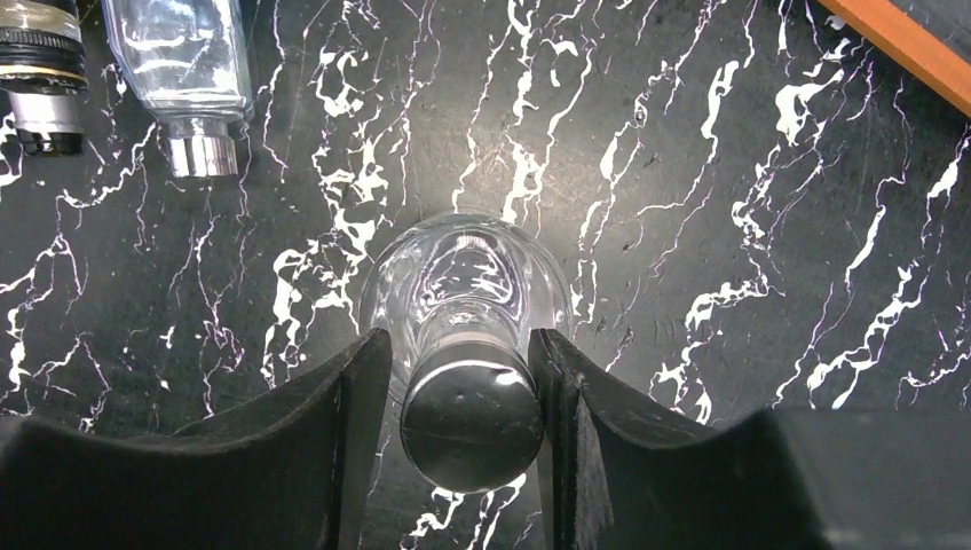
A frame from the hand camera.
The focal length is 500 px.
Do you agree or disagree: the gripper isn't to the left of the bottle near (176, 42) in the wrist camera image.
Answer:
agree
If the gripper's shell got scuffed by the silver cap near (204, 154), which side, right or left in the camera's view, would the scuff least likely be on?
Answer:
right
As the wrist camera sees it, which direction, right or left, takes the gripper away from contact with the silver cap near (204, 154)?
Answer:
right
Taking min over x of the image's centre point and the black cap near (58, 143), which would be picked, the centre or the object?
Answer:
the object
